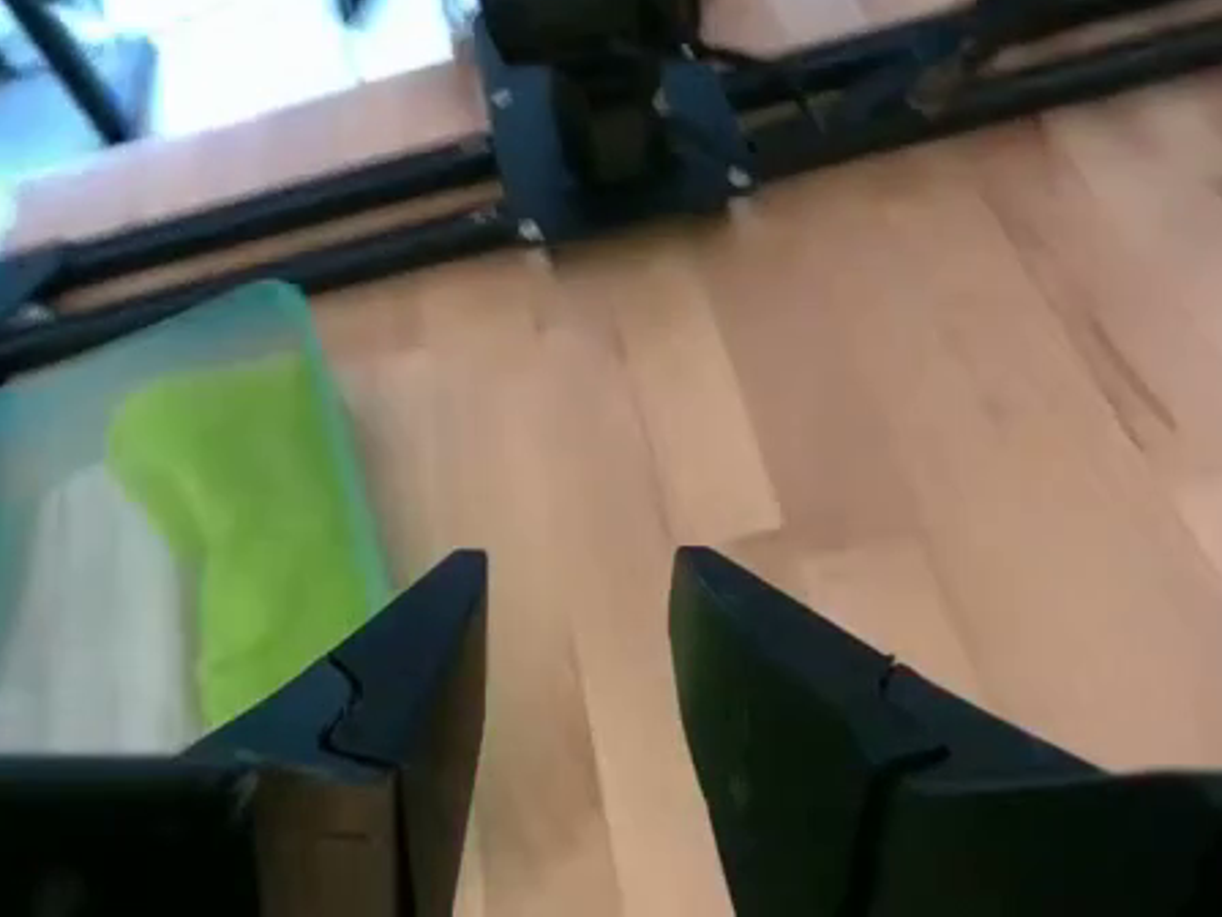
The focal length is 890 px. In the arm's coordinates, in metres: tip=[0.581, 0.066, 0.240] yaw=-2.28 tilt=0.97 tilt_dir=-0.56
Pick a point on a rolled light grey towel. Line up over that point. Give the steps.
Rolled light grey towel: at (88, 615)
Spot straight below the gripper: (693, 882)
Gap right in the image ~ -0.231 m
Gap up in the image ~ 0.101 m
Image right, in the arm's axes = (cos(yaw), sin(yaw)) = (cos(-2.28), sin(-2.28)) = (-0.651, -0.759)
Image up, in the arm's axes = (-sin(yaw), cos(yaw)) = (0.759, -0.651)
Move = gap right * image right + gap up * image up = -0.231 * (-0.651, -0.759) + 0.101 * (0.759, -0.651) = (0.227, 0.110) m
New position = tip + move = (0.581, 0.066) + (0.227, 0.110) = (0.808, 0.176) m
Length of the move = sqrt(0.227**2 + 0.110**2) = 0.252 m
Already lined up (within 0.02 m)? 0.252 >= 0.02, so no
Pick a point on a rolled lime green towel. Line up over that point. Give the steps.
Rolled lime green towel: at (252, 522)
Spot straight below the gripper: (693, 882)
Gap right in the image ~ -0.146 m
Gap up in the image ~ 0.117 m
Image right, in the arm's axes = (cos(yaw), sin(yaw)) = (cos(-2.28), sin(-2.28)) = (-0.651, -0.759)
Image up, in the arm's axes = (-sin(yaw), cos(yaw)) = (0.759, -0.651)
Move = gap right * image right + gap up * image up = -0.146 * (-0.651, -0.759) + 0.117 * (0.759, -0.651) = (0.184, 0.035) m
New position = tip + move = (0.581, 0.066) + (0.184, 0.035) = (0.765, 0.101) m
Length of the move = sqrt(0.184**2 + 0.035**2) = 0.187 m
Already lined up (within 0.02 m)? 0.187 >= 0.02, so no
